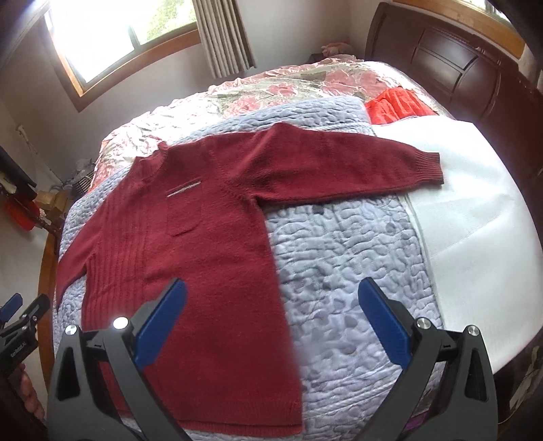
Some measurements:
Input: Estimate how far from the lens the orange-red cloth @ column 397, row 105 is.
Output: roughly 58.7 cm
Input: From this vantage point, how far off is the dark red knitted sweater @ column 210, row 244?
Output: roughly 34.3 cm
Input: From pixel column 302, row 270, how far is the grey quilted blanket @ column 339, row 244?
Output: roughly 7.5 cm
